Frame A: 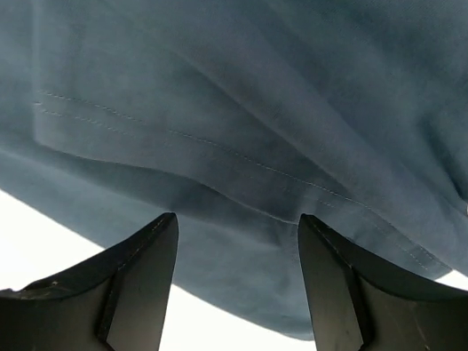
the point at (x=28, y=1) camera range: 10.8 cm
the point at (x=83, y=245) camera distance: 19.5 cm
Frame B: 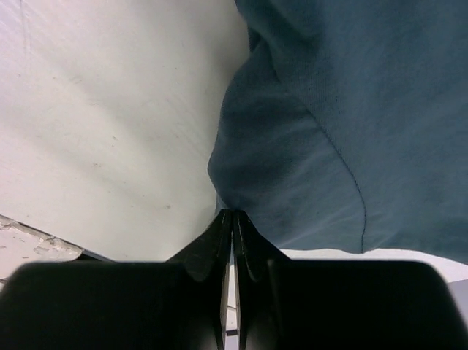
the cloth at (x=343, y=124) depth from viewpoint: 13.5 cm
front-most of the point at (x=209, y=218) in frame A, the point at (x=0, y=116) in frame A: the point at (x=0, y=116) in frame A
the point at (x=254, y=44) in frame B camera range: 10.3 cm
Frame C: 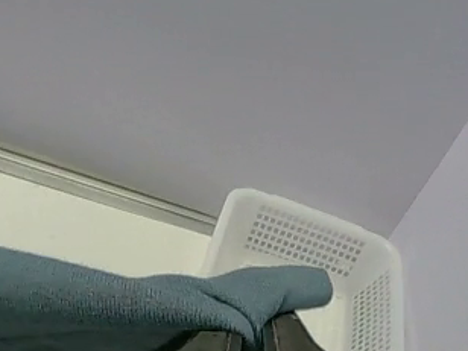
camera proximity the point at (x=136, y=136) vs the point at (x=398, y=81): the point at (x=398, y=81)
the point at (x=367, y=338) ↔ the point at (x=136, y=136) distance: 43.4 cm
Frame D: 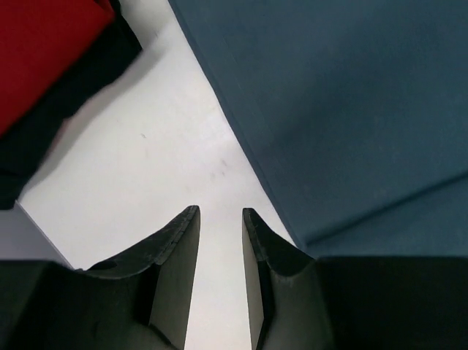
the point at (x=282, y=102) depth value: 22.5 cm
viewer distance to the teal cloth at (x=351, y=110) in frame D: 21.6 cm
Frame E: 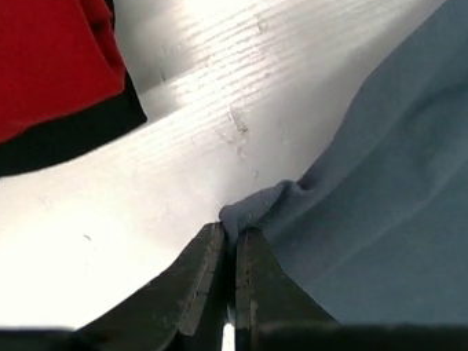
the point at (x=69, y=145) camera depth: 21.6 cm
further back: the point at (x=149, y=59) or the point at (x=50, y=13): the point at (x=149, y=59)
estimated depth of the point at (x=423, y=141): 21.7 cm
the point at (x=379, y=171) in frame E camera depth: 22.2 cm
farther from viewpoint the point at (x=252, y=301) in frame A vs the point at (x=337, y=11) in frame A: the point at (x=252, y=301) in frame A
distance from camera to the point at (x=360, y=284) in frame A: 7.5 cm
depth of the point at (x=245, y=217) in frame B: 12.5 cm
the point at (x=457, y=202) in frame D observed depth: 21.9 cm
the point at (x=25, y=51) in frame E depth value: 17.3 cm
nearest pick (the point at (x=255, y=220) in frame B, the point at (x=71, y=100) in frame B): the point at (x=71, y=100) in frame B
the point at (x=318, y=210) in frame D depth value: 24.8 cm
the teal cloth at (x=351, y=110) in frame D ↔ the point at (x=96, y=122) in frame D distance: 23.0 cm
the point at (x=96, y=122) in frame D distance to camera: 27.7 cm
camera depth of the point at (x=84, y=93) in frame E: 18.1 cm
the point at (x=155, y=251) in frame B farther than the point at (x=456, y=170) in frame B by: 7.1 cm
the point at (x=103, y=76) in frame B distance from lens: 11.0 cm
